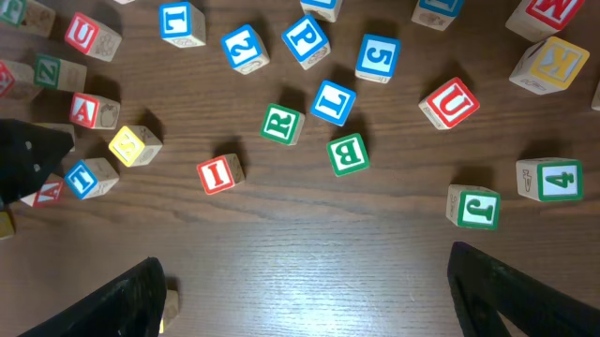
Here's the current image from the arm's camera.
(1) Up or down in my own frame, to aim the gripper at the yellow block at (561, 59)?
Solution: up
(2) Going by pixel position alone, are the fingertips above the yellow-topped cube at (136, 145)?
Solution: no
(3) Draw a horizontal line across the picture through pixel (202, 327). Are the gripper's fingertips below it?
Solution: no
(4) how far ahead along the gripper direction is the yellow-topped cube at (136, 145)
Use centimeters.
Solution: 20.0 cm
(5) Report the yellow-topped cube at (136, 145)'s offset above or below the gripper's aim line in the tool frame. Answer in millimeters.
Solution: 31 mm down
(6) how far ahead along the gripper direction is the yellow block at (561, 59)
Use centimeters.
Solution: 16.4 cm
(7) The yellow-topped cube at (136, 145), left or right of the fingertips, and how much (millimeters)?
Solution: 156 mm to the left
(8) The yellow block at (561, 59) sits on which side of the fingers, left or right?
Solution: right
